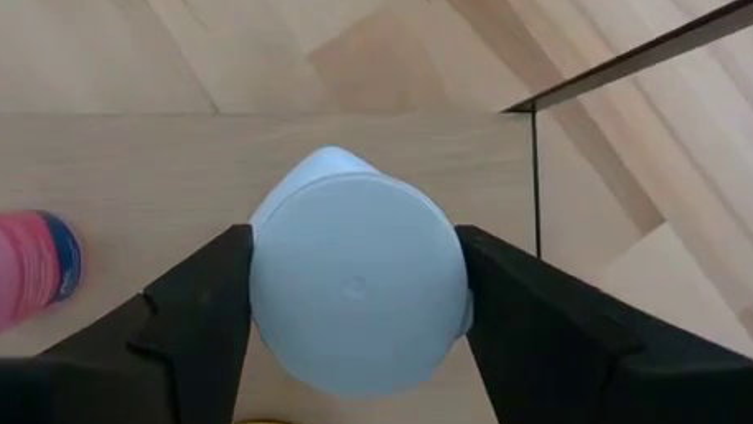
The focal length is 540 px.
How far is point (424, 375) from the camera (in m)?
0.097
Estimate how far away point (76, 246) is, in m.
0.186
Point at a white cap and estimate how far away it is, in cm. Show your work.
Pixel: (358, 268)
Opposite edges: (285, 368), (421, 193)
Span in pixels = √((421 - 285)² + (368 - 193)²) = 222 px
True span ≈ 4.0 cm
Depth = focal length · true span / span in pixels = 540 · 4.0 / 222 = 9.7 cm
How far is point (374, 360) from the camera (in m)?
0.096
